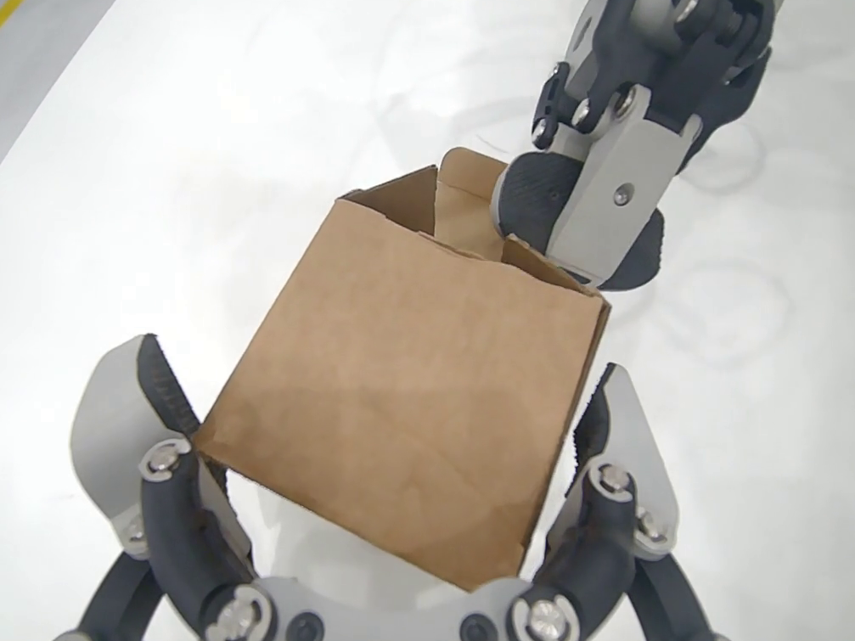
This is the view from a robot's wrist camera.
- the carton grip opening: 81 mm
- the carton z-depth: 98 mm
